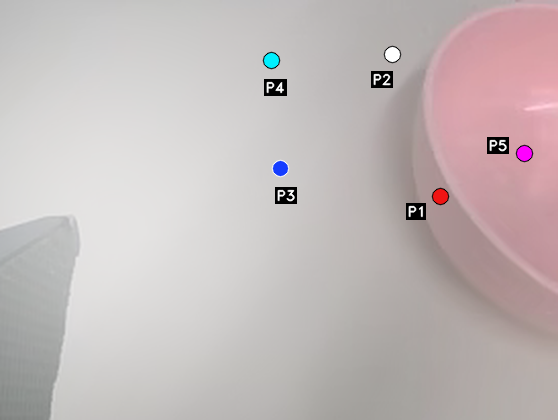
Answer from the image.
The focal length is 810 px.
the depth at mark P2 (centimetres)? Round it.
Approx. 34 centimetres.
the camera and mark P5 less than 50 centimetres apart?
Yep.
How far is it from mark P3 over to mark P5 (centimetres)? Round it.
Approx. 10 centimetres.
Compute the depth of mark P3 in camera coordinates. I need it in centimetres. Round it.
Approx. 29 centimetres.
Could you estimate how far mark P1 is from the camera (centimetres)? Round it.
Approx. 25 centimetres.
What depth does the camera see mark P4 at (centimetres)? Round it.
Approx. 32 centimetres.
